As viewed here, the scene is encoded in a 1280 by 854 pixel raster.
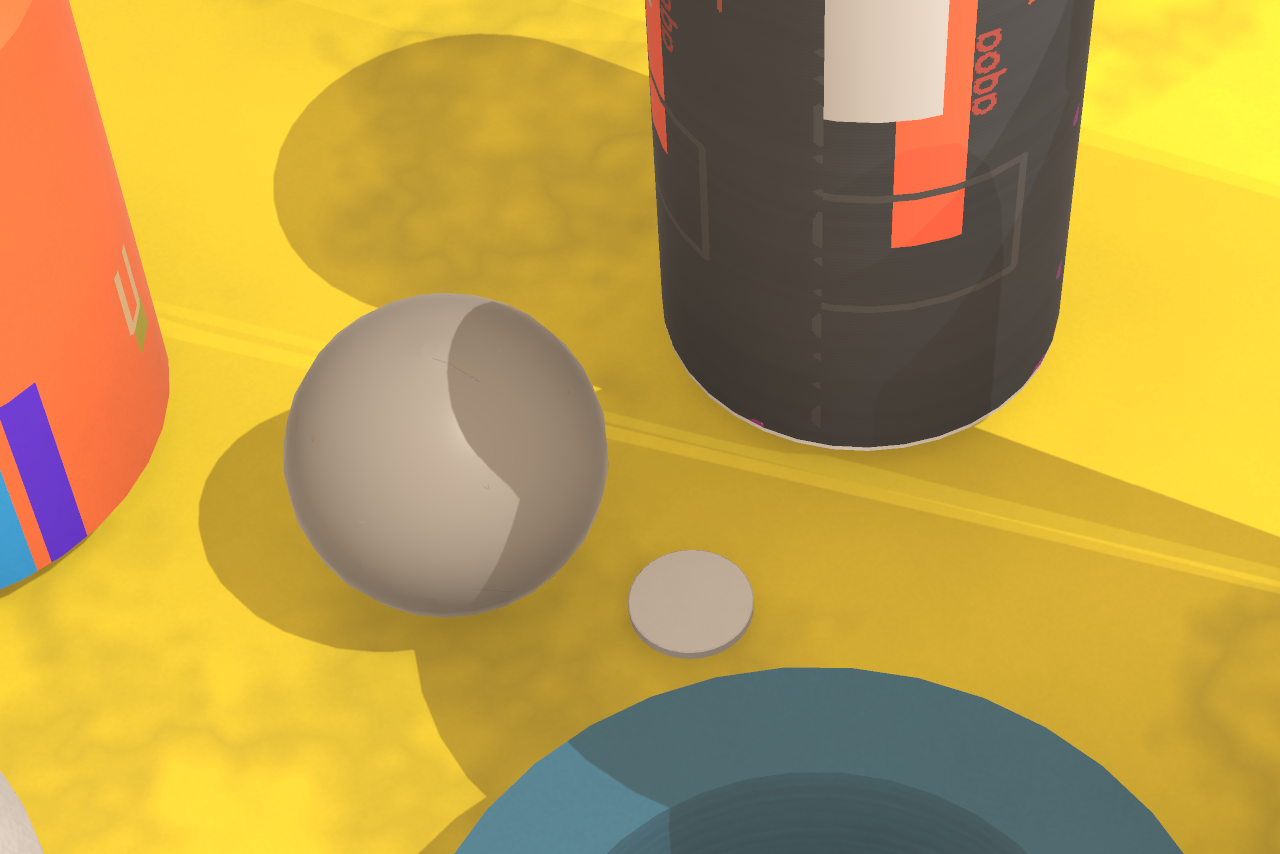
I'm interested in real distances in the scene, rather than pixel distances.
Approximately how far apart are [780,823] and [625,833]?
0.087 ft

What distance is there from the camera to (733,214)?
0.406 meters

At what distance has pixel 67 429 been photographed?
41.5 cm

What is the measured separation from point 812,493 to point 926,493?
0.018 m

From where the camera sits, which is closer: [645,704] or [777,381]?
[645,704]

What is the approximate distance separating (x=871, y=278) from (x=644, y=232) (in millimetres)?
78

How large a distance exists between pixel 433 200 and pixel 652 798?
0.474 ft

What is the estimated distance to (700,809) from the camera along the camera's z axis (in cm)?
38.1

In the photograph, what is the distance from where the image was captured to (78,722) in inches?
16.46

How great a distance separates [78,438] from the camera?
418 mm

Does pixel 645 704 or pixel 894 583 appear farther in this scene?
pixel 894 583

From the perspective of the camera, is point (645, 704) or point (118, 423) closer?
point (645, 704)

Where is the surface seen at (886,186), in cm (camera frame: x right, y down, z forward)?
(3.5, -3.4, 39.1)

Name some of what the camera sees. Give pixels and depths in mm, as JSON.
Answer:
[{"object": "coin", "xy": [691, 604], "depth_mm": 424}]

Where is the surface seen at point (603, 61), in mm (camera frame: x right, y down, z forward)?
(-7, -67, 503)

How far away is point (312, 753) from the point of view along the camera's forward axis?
41.3cm

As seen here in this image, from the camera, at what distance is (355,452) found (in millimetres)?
394

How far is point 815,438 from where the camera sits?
438 mm
